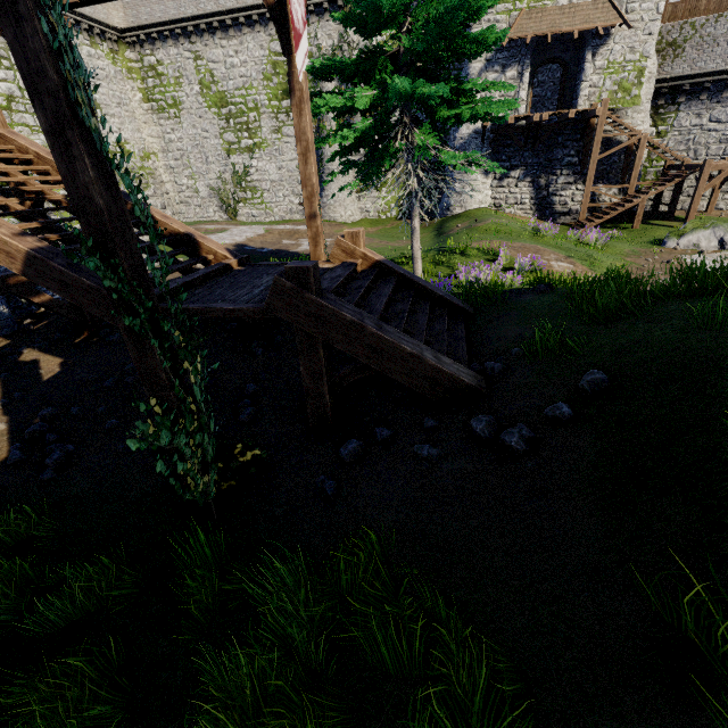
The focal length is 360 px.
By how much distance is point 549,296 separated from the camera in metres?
7.15

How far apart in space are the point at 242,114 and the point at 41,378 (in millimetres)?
27385

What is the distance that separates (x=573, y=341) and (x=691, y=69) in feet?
92.4

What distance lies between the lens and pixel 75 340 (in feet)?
32.5

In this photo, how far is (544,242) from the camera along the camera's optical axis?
52.0 feet

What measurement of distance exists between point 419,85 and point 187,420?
848 centimetres

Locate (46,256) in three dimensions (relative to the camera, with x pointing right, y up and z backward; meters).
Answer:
(-4.65, 1.57, -5.32)

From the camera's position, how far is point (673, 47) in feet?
68.3

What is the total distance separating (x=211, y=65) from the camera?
2680 cm

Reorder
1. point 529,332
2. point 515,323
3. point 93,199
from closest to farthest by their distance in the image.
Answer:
point 93,199, point 529,332, point 515,323

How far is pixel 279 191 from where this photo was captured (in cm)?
3000

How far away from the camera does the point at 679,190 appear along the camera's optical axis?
813 inches

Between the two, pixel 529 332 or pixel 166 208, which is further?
pixel 166 208

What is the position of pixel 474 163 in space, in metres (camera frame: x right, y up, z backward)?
(2.76, 5.00, -9.07)

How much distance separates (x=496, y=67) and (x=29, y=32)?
85.3 feet

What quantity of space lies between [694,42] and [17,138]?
3171 cm

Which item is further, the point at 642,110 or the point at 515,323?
the point at 642,110

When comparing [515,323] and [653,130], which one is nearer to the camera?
[515,323]

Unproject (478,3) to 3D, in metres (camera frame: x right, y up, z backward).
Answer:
(2.36, 7.44, -7.52)

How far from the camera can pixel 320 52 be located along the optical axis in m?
25.1

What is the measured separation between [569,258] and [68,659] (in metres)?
16.7

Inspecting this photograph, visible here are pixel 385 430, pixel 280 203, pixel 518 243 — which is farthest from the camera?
pixel 280 203

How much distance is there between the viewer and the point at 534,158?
23.3 meters
